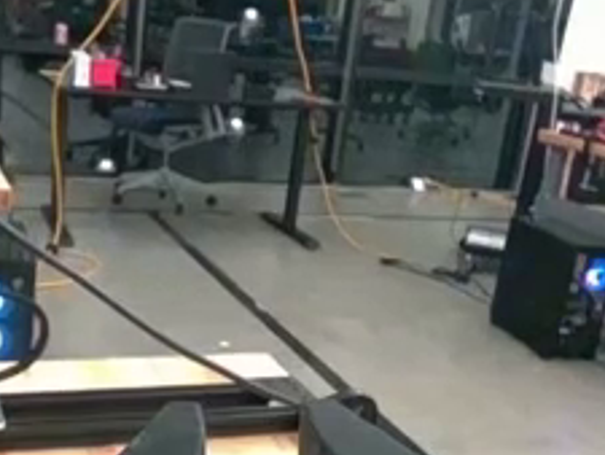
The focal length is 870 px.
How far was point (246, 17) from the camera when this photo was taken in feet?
16.40

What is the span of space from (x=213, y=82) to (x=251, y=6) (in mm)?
702

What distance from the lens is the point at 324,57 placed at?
5.23 metres

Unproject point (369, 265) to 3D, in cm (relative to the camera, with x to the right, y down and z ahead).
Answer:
(32.8, 19.9, 459.9)

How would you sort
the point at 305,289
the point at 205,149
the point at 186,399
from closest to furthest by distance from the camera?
the point at 186,399, the point at 305,289, the point at 205,149

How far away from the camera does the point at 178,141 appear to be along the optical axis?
5.13 meters

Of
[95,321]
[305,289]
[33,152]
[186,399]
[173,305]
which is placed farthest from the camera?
[33,152]

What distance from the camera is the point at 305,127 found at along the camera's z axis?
5007mm

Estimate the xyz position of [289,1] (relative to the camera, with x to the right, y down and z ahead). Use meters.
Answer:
(-0.097, -1.259, 5.070)

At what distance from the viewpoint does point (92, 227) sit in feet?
15.13

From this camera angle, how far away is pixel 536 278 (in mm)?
3669

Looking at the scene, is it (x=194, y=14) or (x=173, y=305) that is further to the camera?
(x=194, y=14)

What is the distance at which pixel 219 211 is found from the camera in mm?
5298

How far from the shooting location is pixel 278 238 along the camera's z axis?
4873 millimetres

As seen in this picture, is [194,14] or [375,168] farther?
[375,168]

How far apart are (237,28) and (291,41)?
0.40 meters

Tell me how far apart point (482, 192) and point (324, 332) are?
103.72 inches

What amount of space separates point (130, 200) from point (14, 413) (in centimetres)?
453.5

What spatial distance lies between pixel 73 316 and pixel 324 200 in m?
2.70

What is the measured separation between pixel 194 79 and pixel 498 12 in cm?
209.4

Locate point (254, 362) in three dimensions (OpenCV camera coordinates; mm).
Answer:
(-55, 146, 949)

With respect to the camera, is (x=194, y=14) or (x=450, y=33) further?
(x=450, y=33)

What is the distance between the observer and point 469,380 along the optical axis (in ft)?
10.80
